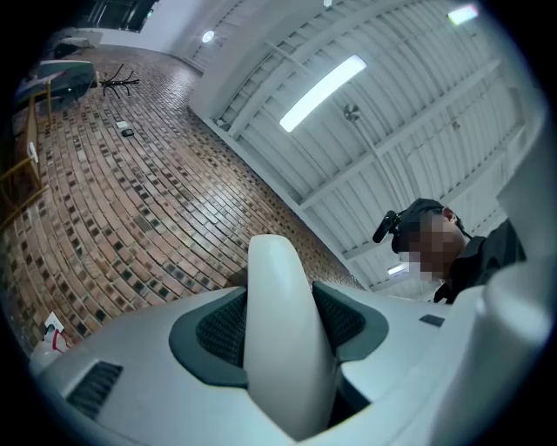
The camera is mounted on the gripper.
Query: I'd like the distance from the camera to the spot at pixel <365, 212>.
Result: 200cm
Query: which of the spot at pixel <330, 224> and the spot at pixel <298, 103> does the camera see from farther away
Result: The spot at pixel <330, 224>
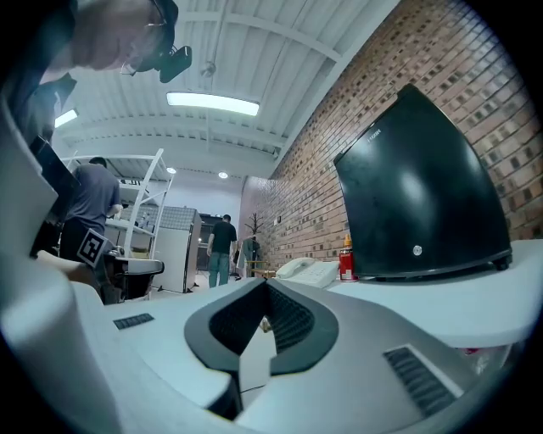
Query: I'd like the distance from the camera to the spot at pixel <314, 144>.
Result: 126cm
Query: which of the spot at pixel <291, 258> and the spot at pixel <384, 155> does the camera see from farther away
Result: The spot at pixel <291, 258>
